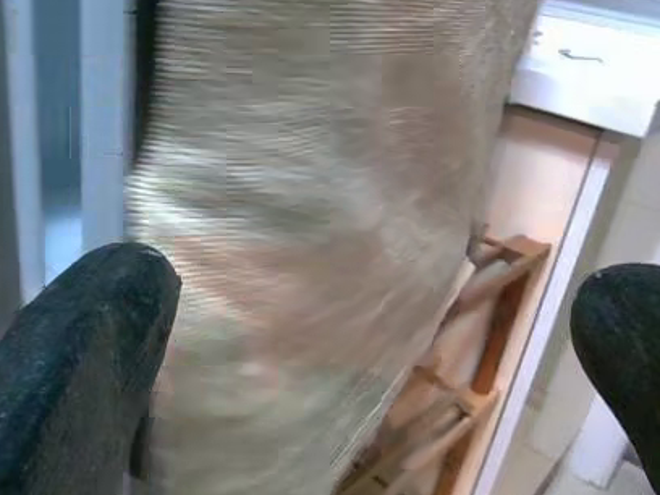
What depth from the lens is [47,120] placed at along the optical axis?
198 mm

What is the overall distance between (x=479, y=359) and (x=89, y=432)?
69.6 centimetres

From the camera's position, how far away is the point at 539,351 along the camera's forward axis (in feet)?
2.33

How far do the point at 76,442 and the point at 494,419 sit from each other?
742mm

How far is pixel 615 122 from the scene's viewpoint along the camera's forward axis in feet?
1.92

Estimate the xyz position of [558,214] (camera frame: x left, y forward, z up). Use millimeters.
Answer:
(-229, 650, 33)

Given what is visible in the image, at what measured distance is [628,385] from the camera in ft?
0.29

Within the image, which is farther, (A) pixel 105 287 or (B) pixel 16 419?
(A) pixel 105 287

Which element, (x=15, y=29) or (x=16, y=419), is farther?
(x=15, y=29)

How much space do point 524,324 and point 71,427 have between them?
0.68 m

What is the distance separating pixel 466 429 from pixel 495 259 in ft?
0.64

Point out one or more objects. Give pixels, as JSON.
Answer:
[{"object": "beige door", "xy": [330, 172]}]

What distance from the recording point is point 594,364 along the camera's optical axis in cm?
9.7

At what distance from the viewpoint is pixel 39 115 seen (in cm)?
19.8

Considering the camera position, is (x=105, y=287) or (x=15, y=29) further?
(x=15, y=29)

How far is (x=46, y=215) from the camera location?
0.695 feet

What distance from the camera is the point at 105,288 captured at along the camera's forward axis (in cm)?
8.0

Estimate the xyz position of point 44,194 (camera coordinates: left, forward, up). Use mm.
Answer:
(92, 209, 17)
